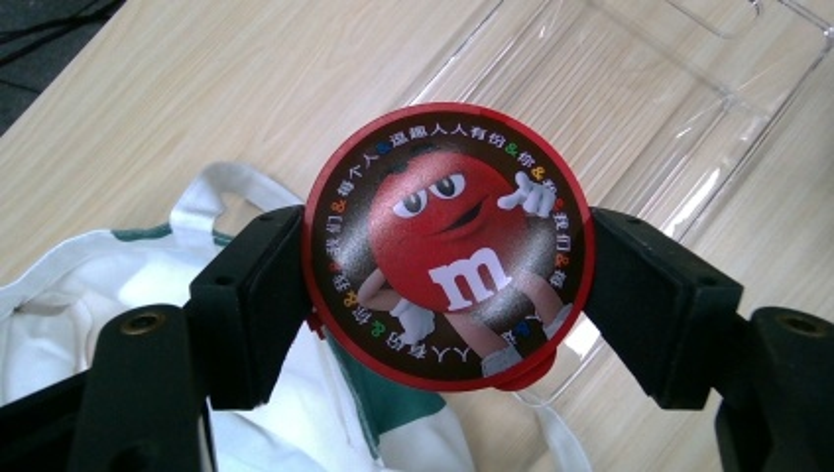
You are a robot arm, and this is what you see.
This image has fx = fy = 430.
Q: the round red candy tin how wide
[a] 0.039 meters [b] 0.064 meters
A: b
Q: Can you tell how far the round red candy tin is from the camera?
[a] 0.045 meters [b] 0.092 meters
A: b
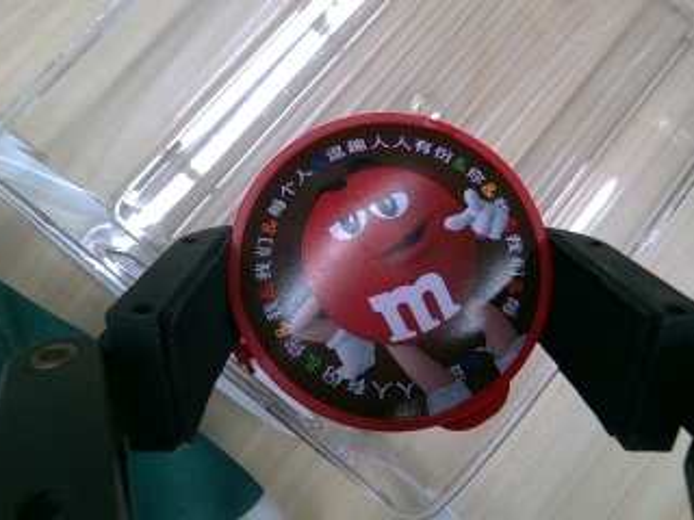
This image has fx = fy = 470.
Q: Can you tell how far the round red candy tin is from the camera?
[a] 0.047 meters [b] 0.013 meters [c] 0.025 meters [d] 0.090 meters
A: d
